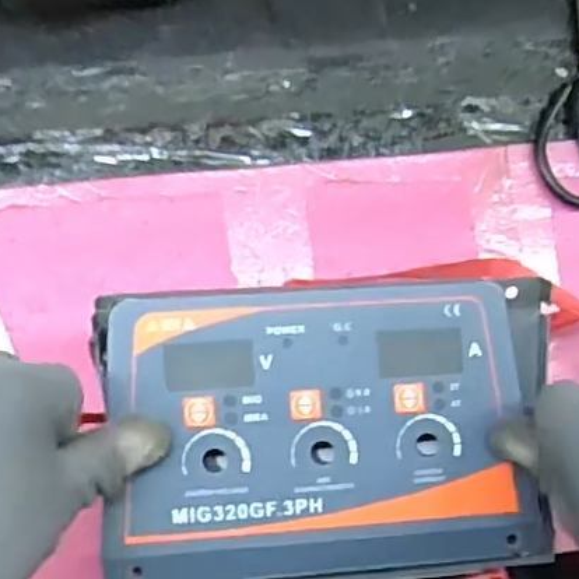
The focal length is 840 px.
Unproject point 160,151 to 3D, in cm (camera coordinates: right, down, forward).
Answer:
(-8.5, -9.1, 58.0)

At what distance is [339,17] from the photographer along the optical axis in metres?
0.603

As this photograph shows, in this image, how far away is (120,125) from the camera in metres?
0.582

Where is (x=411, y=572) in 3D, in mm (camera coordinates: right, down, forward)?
(60, 140, 399)

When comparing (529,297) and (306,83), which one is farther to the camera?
(306,83)

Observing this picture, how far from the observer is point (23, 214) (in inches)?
21.94

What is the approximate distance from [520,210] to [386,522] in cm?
29.3

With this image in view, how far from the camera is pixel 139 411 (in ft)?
1.203

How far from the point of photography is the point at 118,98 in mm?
584

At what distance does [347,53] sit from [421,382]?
30.7 centimetres

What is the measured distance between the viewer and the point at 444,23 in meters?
0.608

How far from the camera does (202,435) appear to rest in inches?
14.47

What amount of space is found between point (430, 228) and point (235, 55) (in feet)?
0.581

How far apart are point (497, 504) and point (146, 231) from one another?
1.000ft

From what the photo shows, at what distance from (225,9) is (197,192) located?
130 mm

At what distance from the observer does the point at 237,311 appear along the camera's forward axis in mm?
378

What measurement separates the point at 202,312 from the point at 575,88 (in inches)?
14.38

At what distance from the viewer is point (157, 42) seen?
0.590 meters

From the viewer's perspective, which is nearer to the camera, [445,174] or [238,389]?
[238,389]

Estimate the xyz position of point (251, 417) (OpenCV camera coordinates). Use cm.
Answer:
(-1.7, 5.7, 36.9)

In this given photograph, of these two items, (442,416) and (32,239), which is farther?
(32,239)
